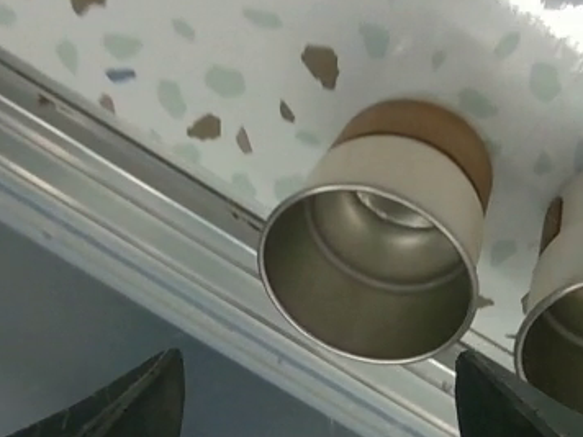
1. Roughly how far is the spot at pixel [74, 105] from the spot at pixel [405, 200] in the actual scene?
20.3 centimeters
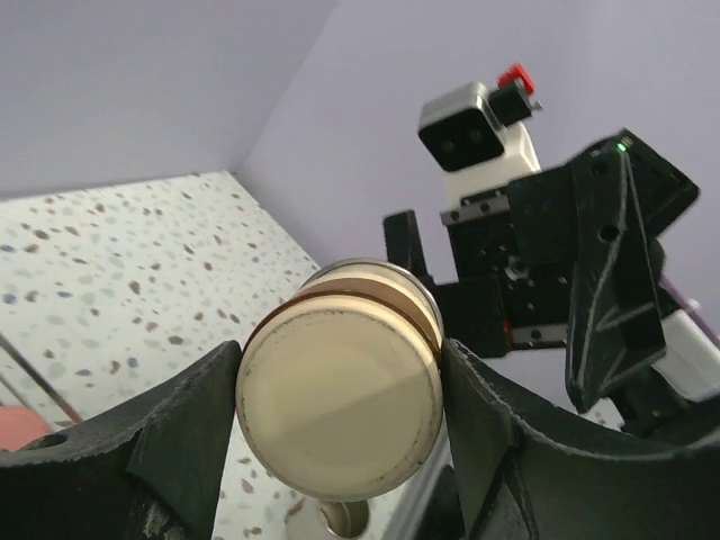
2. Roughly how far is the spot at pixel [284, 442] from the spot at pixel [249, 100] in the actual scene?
85.2 centimeters
